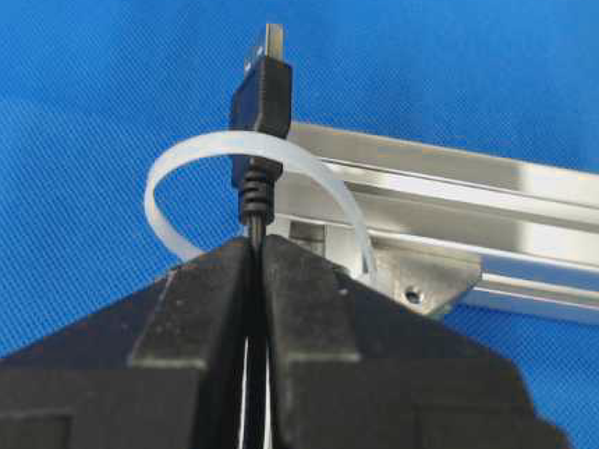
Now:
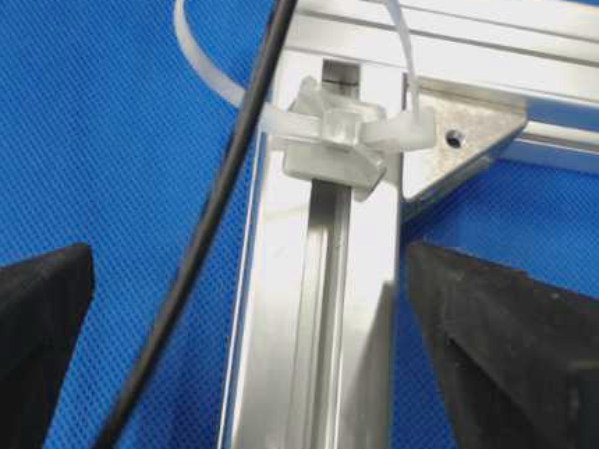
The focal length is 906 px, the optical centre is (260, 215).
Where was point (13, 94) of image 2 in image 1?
[1, 246]
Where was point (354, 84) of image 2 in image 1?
[320, 240]
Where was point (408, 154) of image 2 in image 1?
hidden
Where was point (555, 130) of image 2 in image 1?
[508, 280]
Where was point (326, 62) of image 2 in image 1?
[293, 222]
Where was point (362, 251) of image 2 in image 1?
hidden
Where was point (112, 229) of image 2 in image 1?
hidden
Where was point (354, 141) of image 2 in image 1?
hidden
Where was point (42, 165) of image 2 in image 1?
[27, 316]
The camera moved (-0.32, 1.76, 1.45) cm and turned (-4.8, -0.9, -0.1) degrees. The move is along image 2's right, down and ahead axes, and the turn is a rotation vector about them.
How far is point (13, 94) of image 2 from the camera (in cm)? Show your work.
In image 1: (1, 246)
Lens distortion: small
Corrected for the turn = (1, 246) rotated by (4.8, 0.9, 0.1) degrees = (16, 170)
Shift in y = 170 − 94 = 76 px
Pixels from centre = 170 − 215 = -45 px
Depth = (focal length × move down − pixels from centre × move ahead) ÷ shift = (906 × 1.76 − (-45) × 1.45) ÷ 76 = (1594.56 − (-65.25)) ÷ 76 = 1659.81 ÷ 76 = 21.8 cm
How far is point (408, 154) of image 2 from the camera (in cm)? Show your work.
In image 1: hidden, so can't triangulate
Depth by eye ≈ 19.2 cm
